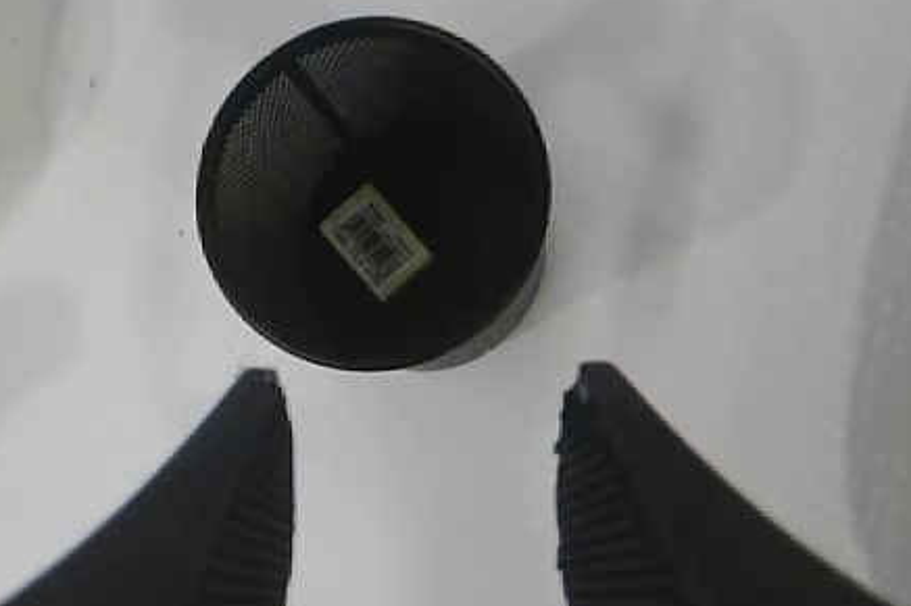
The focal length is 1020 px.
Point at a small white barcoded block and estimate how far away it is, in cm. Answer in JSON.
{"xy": [378, 244], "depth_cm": 32.7}
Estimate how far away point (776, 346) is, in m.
0.315
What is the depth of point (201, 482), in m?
0.090
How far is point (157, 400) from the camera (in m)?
0.338
